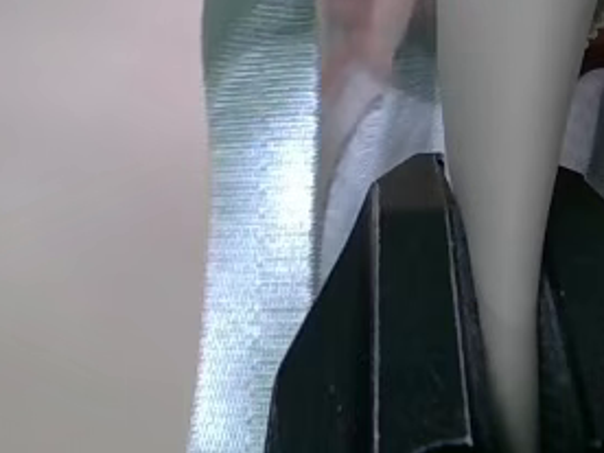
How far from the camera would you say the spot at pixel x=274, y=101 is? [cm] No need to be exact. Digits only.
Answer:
13
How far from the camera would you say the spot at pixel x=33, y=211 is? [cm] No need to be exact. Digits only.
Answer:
21
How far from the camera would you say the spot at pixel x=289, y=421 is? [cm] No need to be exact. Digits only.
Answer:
6
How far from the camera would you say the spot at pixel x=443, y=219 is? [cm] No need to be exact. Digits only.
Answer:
7
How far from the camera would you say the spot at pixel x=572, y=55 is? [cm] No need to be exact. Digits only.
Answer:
7
